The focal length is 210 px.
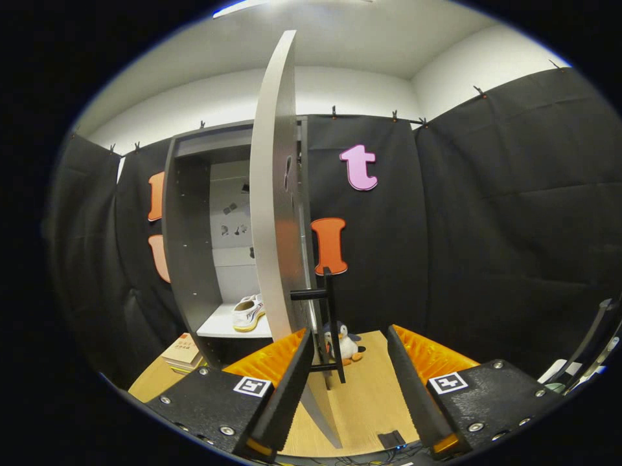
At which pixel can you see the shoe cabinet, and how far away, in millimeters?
(189, 259), 565 millimeters

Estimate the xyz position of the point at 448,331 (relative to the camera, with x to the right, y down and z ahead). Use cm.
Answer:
(74.5, 63.7, 88.2)

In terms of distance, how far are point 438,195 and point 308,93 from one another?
3.758 ft

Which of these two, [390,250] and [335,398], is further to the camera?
[390,250]

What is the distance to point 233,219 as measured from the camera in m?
0.77

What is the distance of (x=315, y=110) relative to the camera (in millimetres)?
1140

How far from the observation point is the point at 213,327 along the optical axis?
521 millimetres

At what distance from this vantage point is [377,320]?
1054mm

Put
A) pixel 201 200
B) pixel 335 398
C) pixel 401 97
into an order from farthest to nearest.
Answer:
pixel 401 97, pixel 201 200, pixel 335 398

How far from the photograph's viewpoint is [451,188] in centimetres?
91.6

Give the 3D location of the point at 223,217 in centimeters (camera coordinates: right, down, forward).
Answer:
(-33.7, -6.8, 76.9)

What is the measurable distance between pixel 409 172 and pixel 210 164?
1.04 meters

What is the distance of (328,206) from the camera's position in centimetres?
107.2

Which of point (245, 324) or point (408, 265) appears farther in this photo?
point (408, 265)

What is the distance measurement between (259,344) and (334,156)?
1.09m

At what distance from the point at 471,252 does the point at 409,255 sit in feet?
1.16

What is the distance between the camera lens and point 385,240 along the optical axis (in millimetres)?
1078

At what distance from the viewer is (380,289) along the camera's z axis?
3.489 ft
